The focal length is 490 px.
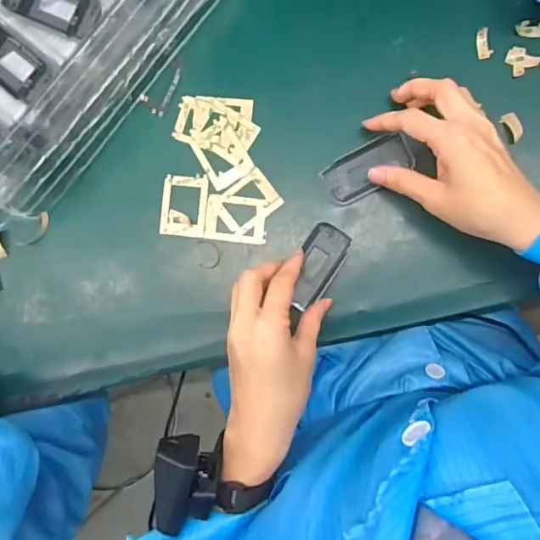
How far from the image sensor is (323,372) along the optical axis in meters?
0.547

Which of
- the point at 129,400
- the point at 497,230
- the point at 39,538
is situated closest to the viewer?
the point at 497,230

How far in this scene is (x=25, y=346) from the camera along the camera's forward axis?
457 mm

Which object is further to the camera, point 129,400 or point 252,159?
point 129,400

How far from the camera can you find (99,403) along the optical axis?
0.741m

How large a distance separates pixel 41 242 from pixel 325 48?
311 mm

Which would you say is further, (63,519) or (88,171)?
(63,519)

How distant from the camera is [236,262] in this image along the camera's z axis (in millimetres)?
436

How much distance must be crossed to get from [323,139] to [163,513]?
1.062 feet

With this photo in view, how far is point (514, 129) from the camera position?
40.8cm

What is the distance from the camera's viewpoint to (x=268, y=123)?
43.3 centimetres

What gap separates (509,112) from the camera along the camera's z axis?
1.355ft

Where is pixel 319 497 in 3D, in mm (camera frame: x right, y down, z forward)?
(31, 141, 307)

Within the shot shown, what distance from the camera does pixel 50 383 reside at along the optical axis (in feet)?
1.469

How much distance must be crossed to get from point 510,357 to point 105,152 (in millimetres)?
463

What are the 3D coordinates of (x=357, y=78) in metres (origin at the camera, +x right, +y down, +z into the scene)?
(0.076, -0.166, 0.430)

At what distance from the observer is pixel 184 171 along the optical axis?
1.443 ft

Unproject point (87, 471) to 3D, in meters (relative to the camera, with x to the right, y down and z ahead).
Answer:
(-0.256, 0.282, 0.691)

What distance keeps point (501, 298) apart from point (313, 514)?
233 millimetres

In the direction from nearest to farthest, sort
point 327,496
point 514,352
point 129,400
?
point 327,496 → point 514,352 → point 129,400

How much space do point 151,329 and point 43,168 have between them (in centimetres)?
16.3

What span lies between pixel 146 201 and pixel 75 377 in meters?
0.171

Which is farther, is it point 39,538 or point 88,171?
point 39,538
